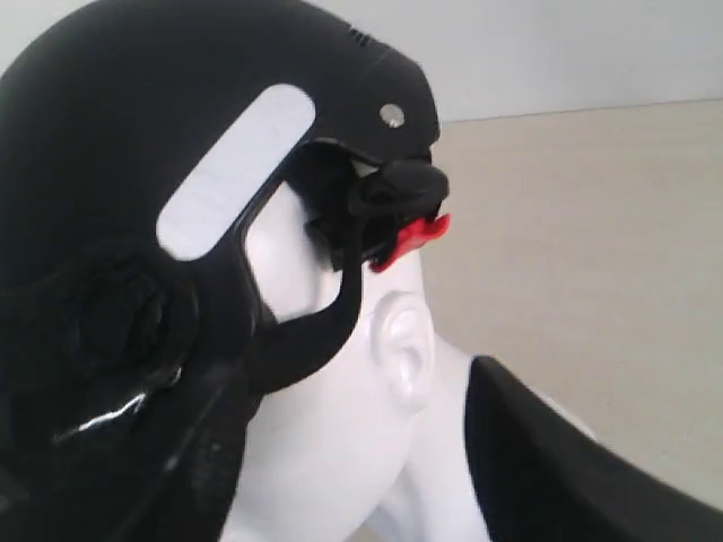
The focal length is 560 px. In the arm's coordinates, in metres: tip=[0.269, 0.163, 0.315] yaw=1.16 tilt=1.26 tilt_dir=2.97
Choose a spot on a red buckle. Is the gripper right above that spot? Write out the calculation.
Red buckle: pixel (411, 239)
Spot straight below the gripper: below the picture
Offset right in the picture ≈ 0.001 m
Offset up in the picture ≈ 0.079 m
Picture right, in the arm's axes = (cos(yaw), sin(yaw)) = (cos(1.16), sin(1.16)) = (0.399, 0.917)
Picture up, in the arm's axes = (-sin(yaw), cos(yaw)) = (-0.917, 0.399)
Move = offset right × picture right + offset up × picture up = 0.001 × (0.399, 0.917) + 0.079 × (-0.917, 0.399) = (-0.072, 0.032) m
Goal = tip + move = (0.269, 0.163) + (-0.072, 0.032) = (0.197, 0.195) m
Distance to move = √((-0.072)² + 0.032²) = 0.079 m
Lined up (within 0.02 m)? 0.079 ≥ 0.02, so no
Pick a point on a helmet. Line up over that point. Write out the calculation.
Helmet: pixel (136, 112)
Spot straight below the gripper: below the picture
Offset right in the picture ≈ -0.053 m
Offset up in the picture ≈ 0.096 m
Picture right, in the arm's axes = (cos(yaw), sin(yaw)) = (cos(1.16), sin(1.16)) = (0.399, 0.917)
Picture up, in the arm's axes = (-sin(yaw), cos(yaw)) = (-0.917, 0.399)
Move = offset right × picture right + offset up × picture up = -0.053 × (0.399, 0.917) + 0.096 × (-0.917, 0.399) = (-0.109, -0.010) m
Goal = tip + move = (0.269, 0.163) + (-0.109, -0.010) = (0.160, 0.153) m
Distance to move = √((-0.109)² + (-0.010)²) = 0.109 m
Lined up before moving (within 0.02 m)? 0.109 ≥ 0.02, so no
